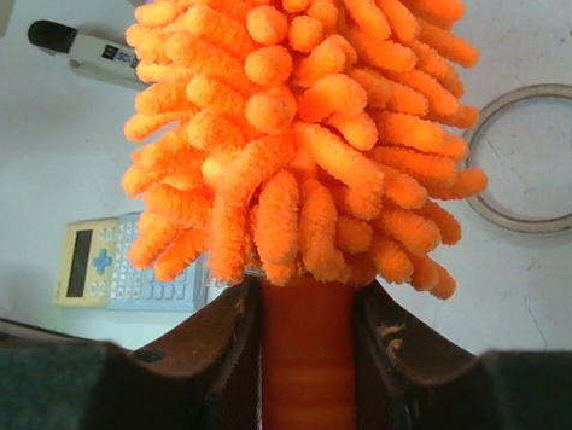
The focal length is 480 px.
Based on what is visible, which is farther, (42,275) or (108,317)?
(42,275)

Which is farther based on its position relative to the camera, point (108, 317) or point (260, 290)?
point (108, 317)

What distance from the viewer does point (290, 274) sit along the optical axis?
102mm

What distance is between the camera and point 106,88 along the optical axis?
49.9 centimetres

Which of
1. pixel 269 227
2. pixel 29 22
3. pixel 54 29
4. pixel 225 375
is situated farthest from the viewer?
pixel 29 22

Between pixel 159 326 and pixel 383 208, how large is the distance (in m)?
0.316

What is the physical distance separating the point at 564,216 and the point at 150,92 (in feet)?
0.769

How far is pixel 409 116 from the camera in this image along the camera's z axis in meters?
0.112

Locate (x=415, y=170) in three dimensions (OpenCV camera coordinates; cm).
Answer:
(3.1, -1.1, 11.4)

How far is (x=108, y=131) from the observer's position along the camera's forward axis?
0.481 m

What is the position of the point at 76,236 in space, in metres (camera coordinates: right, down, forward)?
(-0.188, 0.019, 0.442)

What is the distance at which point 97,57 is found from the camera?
44.9 cm

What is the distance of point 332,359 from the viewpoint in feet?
0.364

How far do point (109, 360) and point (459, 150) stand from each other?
9.9cm

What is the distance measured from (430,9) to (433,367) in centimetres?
9.8

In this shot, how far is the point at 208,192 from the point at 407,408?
71 mm

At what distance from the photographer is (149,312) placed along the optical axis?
15.55 inches

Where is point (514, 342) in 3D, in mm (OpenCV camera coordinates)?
(128, 71, 258)

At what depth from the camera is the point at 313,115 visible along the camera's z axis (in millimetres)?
107

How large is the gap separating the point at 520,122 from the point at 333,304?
23.3 cm

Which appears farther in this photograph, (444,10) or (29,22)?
(29,22)

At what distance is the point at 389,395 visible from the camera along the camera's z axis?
2.58 inches

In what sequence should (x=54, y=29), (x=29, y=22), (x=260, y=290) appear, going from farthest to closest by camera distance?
1. (x=29, y=22)
2. (x=54, y=29)
3. (x=260, y=290)
